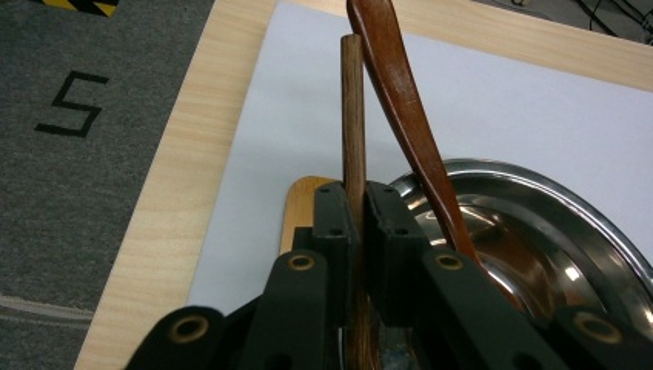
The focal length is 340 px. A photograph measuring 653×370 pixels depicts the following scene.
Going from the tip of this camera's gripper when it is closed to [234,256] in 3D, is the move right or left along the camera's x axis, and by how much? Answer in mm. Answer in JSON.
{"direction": "left", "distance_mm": 51}

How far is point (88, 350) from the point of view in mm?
144

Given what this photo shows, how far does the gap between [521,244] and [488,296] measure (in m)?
0.097

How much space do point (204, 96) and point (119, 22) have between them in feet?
3.516

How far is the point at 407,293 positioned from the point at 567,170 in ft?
0.627

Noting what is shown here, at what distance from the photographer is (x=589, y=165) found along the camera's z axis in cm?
21.4

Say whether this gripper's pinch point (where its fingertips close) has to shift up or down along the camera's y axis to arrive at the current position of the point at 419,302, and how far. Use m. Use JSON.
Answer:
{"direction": "down", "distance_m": 0.019}

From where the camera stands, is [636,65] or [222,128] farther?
[636,65]

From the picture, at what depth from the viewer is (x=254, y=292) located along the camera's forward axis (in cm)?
14.8

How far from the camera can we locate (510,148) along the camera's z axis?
0.209 meters

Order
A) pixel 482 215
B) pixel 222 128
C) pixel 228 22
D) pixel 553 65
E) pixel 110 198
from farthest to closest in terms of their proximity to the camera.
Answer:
pixel 110 198 > pixel 553 65 > pixel 228 22 > pixel 222 128 > pixel 482 215

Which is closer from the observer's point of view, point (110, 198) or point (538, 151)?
point (538, 151)

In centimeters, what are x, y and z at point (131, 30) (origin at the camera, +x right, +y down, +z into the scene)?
(-59.1, -47.4, 100.9)

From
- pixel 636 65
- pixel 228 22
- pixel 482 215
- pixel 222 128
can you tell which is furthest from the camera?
pixel 636 65

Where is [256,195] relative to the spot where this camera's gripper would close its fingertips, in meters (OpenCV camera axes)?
(-0.044, -0.003, 0.054)

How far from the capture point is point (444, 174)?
0.341 ft

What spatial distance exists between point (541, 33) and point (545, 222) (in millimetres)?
244

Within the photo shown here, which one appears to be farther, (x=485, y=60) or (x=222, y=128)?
(x=485, y=60)

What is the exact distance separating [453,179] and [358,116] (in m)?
0.045

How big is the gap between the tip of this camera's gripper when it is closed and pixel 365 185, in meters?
0.015

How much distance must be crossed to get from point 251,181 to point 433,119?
0.118m

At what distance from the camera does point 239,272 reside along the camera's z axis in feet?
0.495

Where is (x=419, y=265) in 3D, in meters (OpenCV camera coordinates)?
(0.021, 0.018, 0.074)

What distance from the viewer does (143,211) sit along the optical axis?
17.3 centimetres

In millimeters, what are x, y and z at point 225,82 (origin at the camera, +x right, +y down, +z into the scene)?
(-65, -67, 216)

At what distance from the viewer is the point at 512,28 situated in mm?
293

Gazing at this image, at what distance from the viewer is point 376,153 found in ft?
0.622
